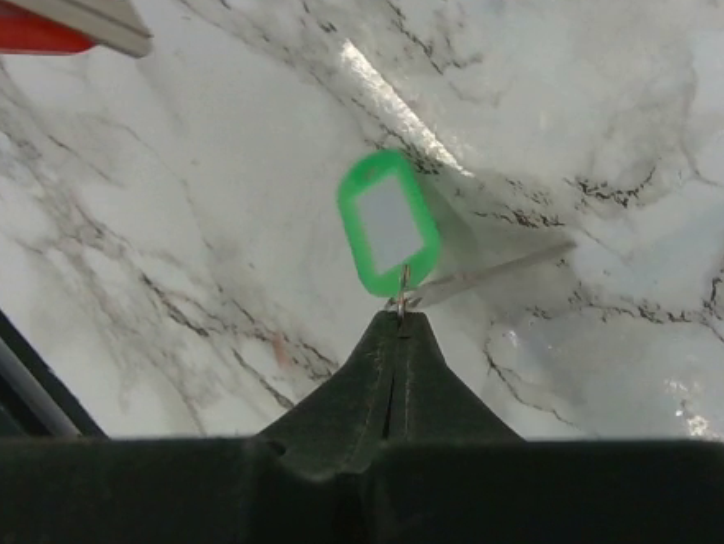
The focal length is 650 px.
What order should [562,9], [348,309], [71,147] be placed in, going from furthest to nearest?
[71,147] → [348,309] → [562,9]

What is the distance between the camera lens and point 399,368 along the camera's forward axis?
0.107 meters

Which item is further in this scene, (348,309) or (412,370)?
(348,309)

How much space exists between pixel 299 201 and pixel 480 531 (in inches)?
6.62

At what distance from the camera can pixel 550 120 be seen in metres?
0.158

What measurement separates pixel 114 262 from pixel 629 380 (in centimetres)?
17.2

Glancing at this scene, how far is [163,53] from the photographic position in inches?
7.76

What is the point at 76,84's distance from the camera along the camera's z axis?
0.701 feet

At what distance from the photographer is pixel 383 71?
0.171 meters

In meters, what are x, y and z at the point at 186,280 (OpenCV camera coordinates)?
(-0.058, 0.002, 0.221)

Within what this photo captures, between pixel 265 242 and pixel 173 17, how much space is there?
0.071 m

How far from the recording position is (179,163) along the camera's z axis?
0.207 metres

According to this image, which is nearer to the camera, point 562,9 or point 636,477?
point 636,477

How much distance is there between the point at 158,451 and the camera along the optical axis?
0.117 ft

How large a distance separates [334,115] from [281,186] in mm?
28

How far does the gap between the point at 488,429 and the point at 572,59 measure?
107 millimetres

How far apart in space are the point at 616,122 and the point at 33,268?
0.209 meters

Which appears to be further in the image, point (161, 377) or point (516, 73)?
point (161, 377)

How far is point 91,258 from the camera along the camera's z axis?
23.5cm

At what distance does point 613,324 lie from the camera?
0.168 metres

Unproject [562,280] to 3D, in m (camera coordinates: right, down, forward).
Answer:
(0.054, 0.002, 0.170)

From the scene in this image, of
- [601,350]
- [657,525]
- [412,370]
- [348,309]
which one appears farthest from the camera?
[348,309]

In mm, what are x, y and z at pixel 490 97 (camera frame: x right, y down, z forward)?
(33, -45, 162)
